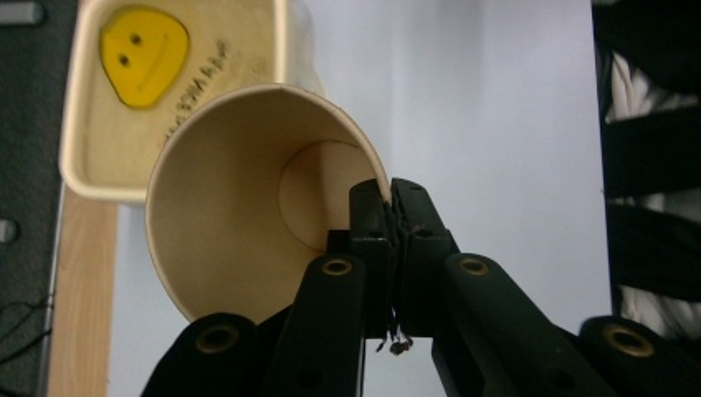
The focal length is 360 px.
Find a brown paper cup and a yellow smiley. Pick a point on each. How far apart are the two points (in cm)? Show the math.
Brown paper cup: at (267, 157), depth ≈ 15.6 cm
Yellow smiley: at (144, 40), depth ≈ 29.5 cm
Gap in the image plane ≈ 17.6 cm
Depth gap = 29.5 − 15.6 = 13.9 cm
Straight-line distance = √(gap in the image plane² + depth gap²) = √(17.6² + 13.9²) = 22.4 cm
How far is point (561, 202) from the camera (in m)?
0.331
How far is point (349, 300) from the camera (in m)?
0.064
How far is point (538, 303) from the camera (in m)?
0.326
